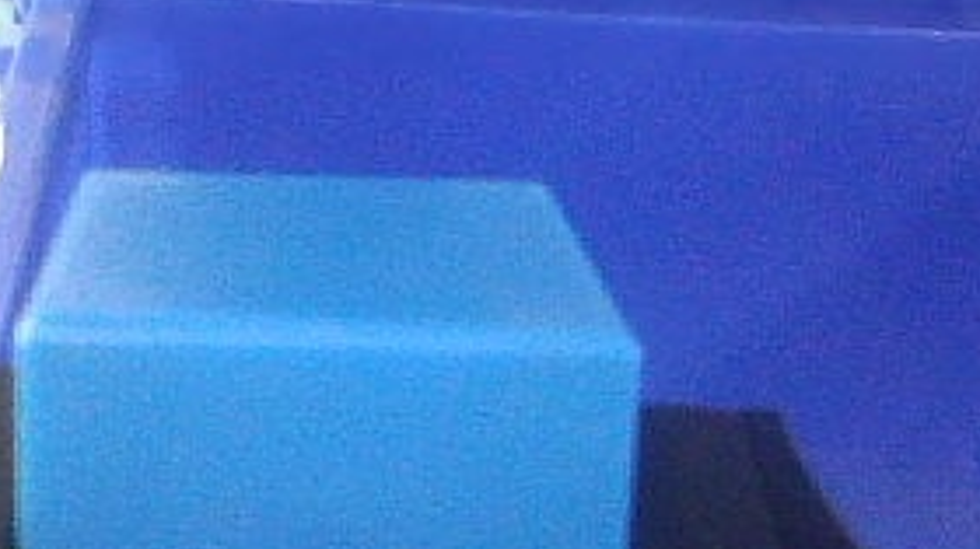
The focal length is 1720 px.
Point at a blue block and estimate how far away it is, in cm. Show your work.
Location: (330, 410)
Edges: (24, 523), (626, 540)
Span in pixels = sqrt((626 - 24)^2 + (540 - 523)^2) = 602 px
Physical span: about 3.5 cm
Distance = focal length * physical span / span in pixels = 1720 * 3.5 / 602 = 10.0 cm
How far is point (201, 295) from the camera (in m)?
0.099
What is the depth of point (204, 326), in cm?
9.6
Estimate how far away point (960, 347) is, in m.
0.568
